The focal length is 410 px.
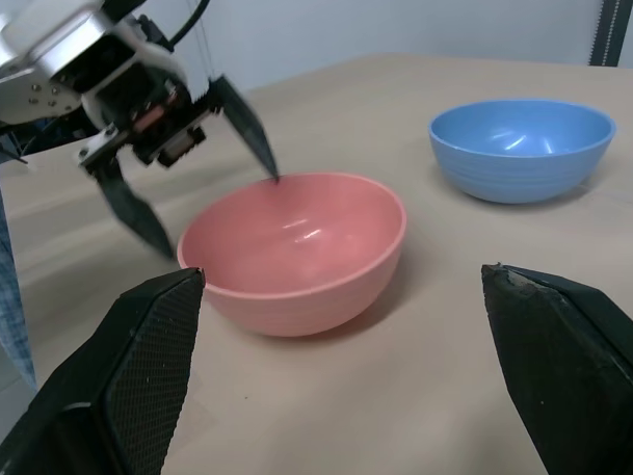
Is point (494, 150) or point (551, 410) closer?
point (551, 410)

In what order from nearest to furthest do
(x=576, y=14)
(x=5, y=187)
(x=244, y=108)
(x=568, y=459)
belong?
(x=568, y=459), (x=244, y=108), (x=5, y=187), (x=576, y=14)

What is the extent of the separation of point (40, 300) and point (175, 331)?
0.913 ft

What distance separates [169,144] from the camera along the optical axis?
0.854 ft

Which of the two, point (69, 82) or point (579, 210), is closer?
point (69, 82)

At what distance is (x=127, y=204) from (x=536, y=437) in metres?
0.24

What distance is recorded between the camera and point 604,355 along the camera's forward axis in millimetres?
62

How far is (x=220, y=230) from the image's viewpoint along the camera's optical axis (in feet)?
0.87

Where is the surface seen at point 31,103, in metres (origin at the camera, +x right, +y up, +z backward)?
(-0.180, 0.085, -0.251)

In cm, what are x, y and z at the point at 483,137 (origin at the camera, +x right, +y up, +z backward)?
(14.6, 8.7, -36.1)

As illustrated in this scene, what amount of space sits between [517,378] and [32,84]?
0.936 feet

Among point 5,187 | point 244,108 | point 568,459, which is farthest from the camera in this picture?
point 5,187

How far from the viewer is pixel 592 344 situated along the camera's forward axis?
0.210 ft

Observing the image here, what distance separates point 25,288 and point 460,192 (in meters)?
0.36

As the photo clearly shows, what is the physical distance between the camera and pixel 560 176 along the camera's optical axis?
10.92 inches

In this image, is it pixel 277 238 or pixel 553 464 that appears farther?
pixel 277 238

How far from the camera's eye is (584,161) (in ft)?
0.89

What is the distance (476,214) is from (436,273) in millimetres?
80

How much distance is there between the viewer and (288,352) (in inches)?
8.72

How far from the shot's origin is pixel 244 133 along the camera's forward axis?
0.867 ft

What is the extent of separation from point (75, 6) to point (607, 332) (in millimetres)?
231

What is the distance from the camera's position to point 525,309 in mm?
82

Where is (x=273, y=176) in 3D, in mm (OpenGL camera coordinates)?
(-29, 41, -278)
